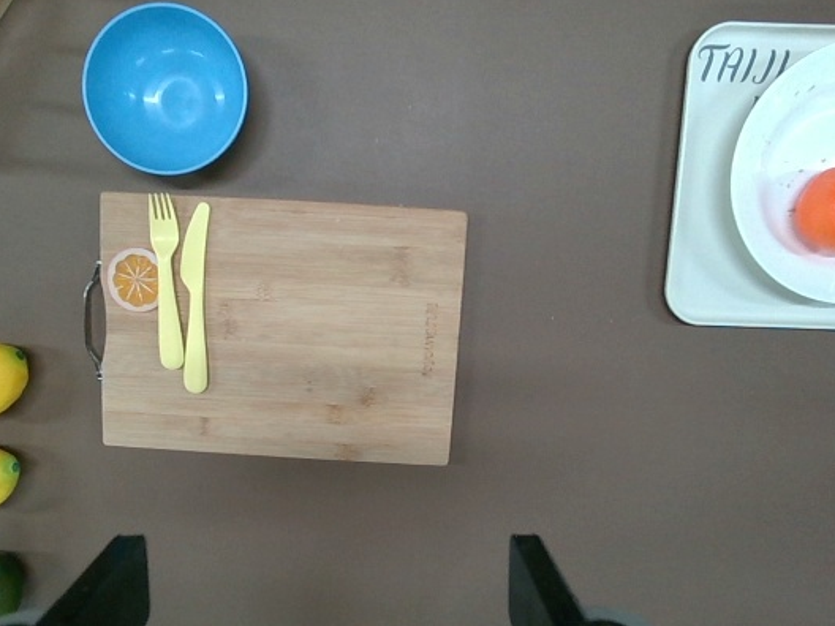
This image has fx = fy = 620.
Along the gripper's axis, how far is the wooden cutting board near (x=334, y=301) ahead of the jaws, in cm? Answer in a sentence.
For the fingertips to be even with the wooden cutting board near (x=334, y=301), the arm must advance 39.4cm.

Measure how far the wooden cutting board near (x=334, y=301) sits above or below the gripper's centerline in the wrist view. (in cm) Answer in a sentence.
The up/down move of the end effector in its own frame that lines it up with the wooden cutting board near (x=334, y=301) is 4.2cm up.

